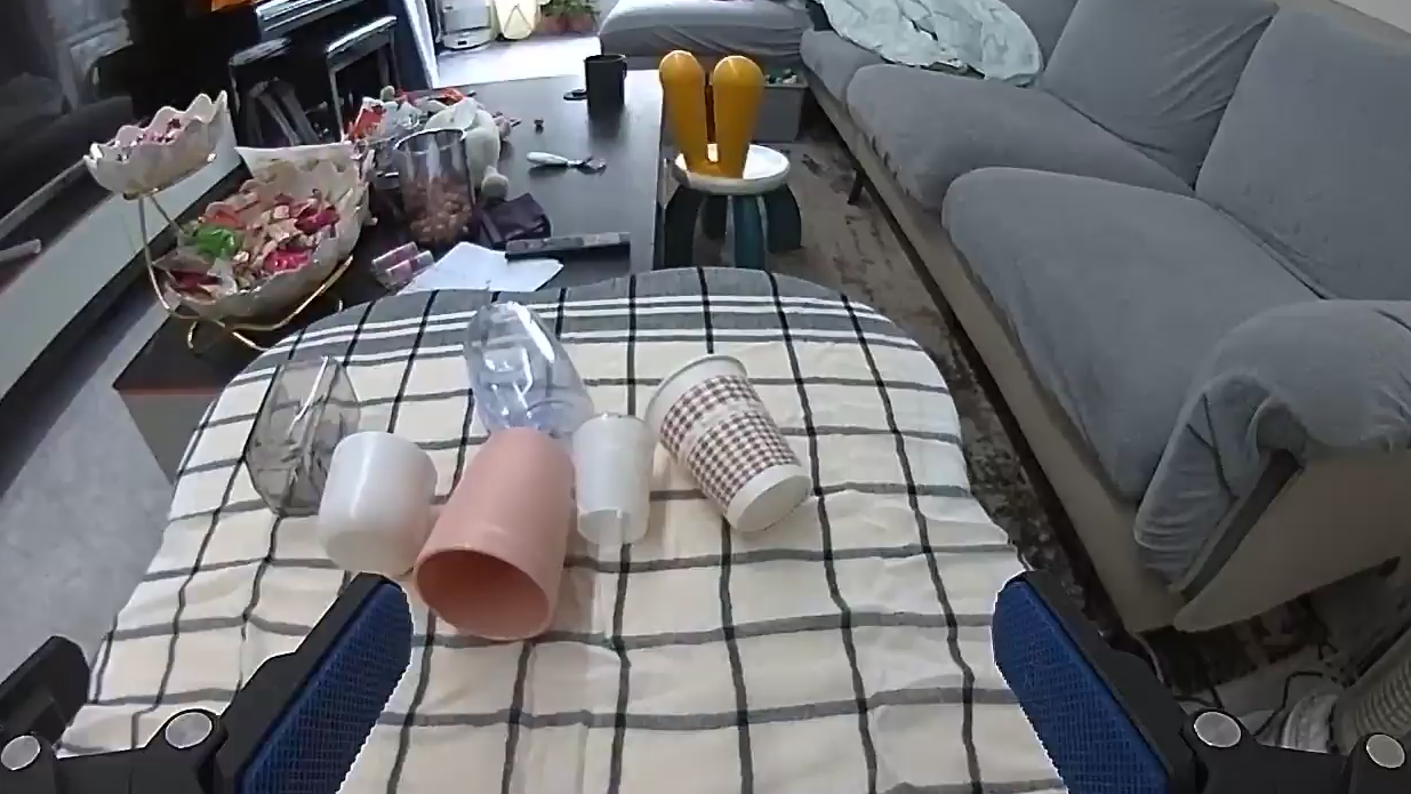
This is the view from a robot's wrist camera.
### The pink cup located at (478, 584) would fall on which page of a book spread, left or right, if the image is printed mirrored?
Right

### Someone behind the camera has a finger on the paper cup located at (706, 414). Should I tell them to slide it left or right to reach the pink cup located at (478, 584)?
Left

